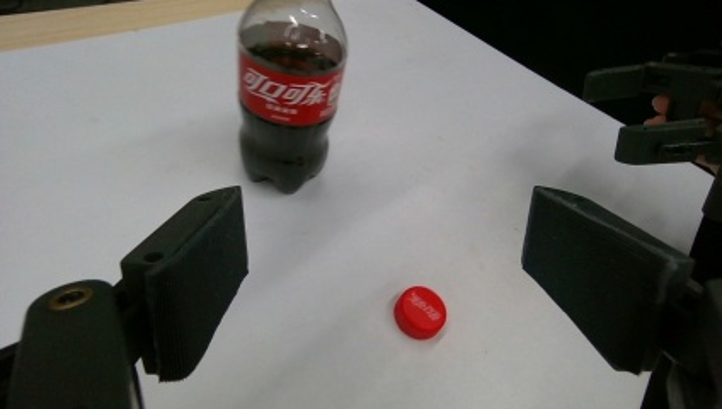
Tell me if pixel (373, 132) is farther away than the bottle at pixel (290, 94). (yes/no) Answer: yes
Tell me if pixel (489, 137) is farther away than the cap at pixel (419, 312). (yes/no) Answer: yes
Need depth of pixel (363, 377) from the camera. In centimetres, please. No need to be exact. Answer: Roughly 20 cm.
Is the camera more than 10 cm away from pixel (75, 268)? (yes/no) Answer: yes
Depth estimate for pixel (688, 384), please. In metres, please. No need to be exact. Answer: The depth is 0.06 m.
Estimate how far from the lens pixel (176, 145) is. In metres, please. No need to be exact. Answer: The depth is 0.27 m.
